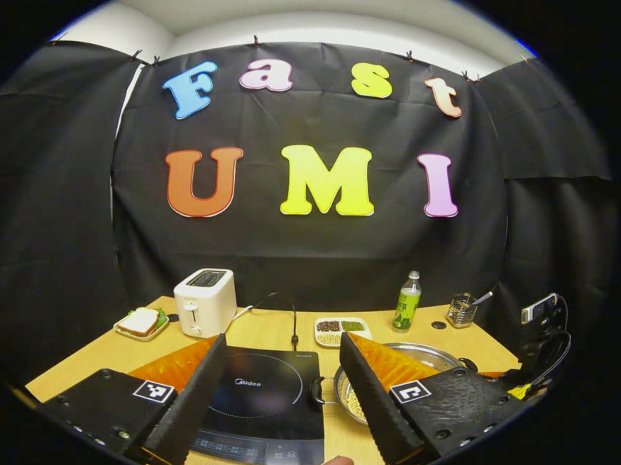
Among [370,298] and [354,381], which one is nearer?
[354,381]

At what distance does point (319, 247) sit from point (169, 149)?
0.735 meters

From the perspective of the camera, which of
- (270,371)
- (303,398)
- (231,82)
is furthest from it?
(231,82)

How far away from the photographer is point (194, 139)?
0.729 m

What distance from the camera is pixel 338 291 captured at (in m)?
0.830

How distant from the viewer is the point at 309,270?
823mm

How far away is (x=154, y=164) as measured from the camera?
70.4 centimetres

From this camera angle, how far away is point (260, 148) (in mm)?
770

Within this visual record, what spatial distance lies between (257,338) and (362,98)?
3.515ft

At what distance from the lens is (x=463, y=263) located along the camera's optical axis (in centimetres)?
79.9

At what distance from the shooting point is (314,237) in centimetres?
81.8

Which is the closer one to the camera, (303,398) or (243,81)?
(303,398)

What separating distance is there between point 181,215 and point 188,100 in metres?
0.578

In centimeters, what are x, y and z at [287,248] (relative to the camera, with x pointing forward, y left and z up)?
(81.0, 8.4, -6.5)

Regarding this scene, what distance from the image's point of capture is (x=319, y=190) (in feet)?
2.659

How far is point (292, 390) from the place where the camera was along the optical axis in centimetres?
28.6

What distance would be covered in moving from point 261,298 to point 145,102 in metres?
1.129

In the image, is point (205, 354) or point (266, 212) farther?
point (266, 212)

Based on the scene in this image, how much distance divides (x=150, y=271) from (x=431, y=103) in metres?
1.499

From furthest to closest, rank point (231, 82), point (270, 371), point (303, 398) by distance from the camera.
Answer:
1. point (231, 82)
2. point (270, 371)
3. point (303, 398)

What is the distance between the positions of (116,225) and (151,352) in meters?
0.628

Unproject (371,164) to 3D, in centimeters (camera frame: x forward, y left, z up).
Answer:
(81.1, -23.6, 29.6)

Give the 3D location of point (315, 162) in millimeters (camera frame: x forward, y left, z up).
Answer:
(804, -22, 294)
